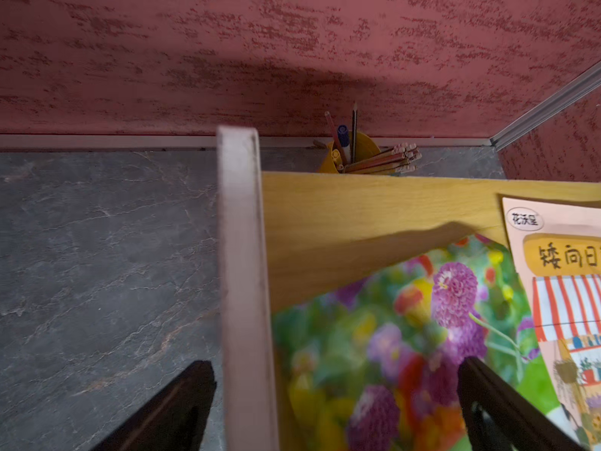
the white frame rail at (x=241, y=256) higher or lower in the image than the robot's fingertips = higher
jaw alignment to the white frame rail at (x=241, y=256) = left: 26 mm, up: 50 mm
